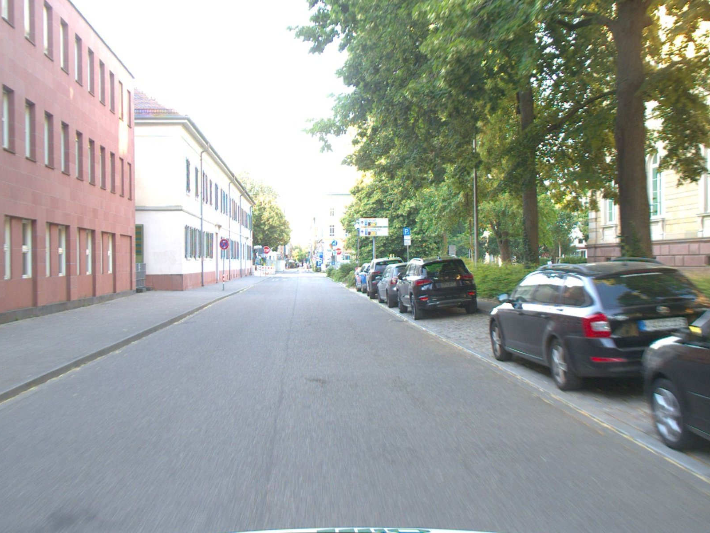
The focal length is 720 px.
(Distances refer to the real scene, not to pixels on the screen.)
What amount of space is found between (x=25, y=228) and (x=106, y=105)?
29.6ft

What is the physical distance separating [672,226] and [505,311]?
90.6ft

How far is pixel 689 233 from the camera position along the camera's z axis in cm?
3379

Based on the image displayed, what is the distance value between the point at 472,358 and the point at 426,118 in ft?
37.2

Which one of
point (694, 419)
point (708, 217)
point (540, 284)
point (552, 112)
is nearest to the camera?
point (694, 419)

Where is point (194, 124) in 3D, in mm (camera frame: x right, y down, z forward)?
(-8413, -7079, 37296)

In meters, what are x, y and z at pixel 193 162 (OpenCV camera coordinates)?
(-9.05, -5.52, 39.84)

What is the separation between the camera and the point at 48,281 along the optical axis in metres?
20.2

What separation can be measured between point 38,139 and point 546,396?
1633 cm

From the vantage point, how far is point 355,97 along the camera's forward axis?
57.9 feet

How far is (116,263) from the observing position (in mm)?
28351

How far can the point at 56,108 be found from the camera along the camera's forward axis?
21.0 m

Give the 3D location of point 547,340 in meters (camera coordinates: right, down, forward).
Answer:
(2.50, 0.91, 9.34)

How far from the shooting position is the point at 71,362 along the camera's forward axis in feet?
35.5

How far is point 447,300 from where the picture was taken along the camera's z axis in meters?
19.6

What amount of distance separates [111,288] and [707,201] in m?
26.0

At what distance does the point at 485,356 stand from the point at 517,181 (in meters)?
10.6

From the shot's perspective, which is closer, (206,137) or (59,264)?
(59,264)

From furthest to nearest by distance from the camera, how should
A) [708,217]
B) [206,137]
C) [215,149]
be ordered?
1. [215,149]
2. [206,137]
3. [708,217]

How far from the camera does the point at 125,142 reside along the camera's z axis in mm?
30046

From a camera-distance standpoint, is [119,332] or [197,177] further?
[197,177]

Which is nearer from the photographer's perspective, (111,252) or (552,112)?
(552,112)

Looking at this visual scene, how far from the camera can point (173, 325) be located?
18733mm
